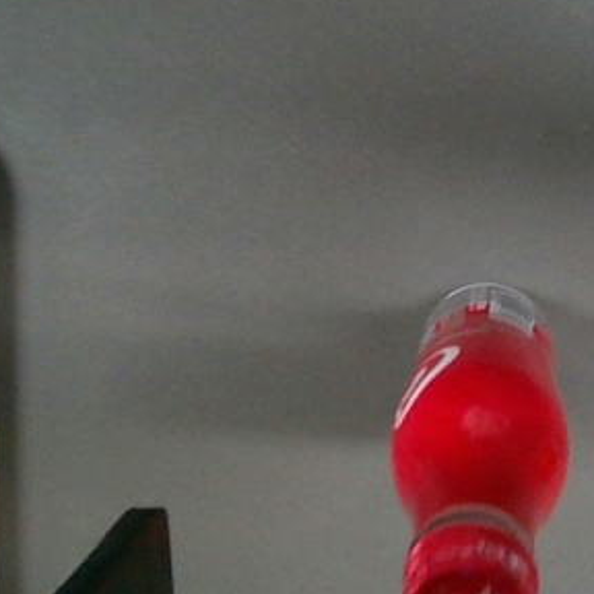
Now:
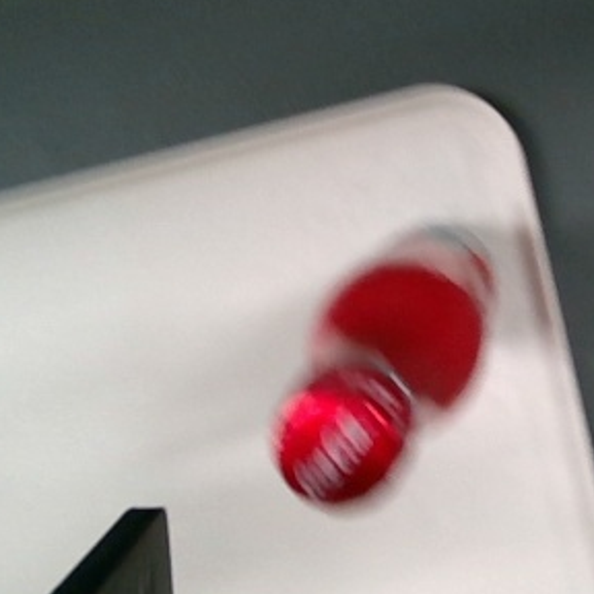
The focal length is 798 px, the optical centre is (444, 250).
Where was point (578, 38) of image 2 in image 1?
[71, 110]
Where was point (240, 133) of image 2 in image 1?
out of view
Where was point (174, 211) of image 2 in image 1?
out of view
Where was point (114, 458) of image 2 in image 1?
out of view
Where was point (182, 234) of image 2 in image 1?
out of view
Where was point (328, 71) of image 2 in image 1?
out of view
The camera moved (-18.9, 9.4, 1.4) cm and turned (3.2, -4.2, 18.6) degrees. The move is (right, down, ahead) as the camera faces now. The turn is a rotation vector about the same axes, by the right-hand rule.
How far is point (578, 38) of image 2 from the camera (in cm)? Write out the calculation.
In image 1: (71, 110)
Lens distortion: small
Corrected for the turn = (71, 110) rotated by (-3.2, 4.2, -18.6) degrees = (124, 271)
Shift in x = 124 − 578 = -454 px
Pixels from centre = 124 − 444 = -320 px
Depth = (focal length × move right − pixels from centre × move ahead) / shift = (798 × (-18.9) − (-320) × 1.4) / (-454) = (-15082.2 − (-448)) / (-454) = -14634.2 / (-454) = 32.2 cm
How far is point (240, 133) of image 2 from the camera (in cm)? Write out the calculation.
In image 1: out of view, so can't triangulate
Estimated depth ≈ 33.2 cm
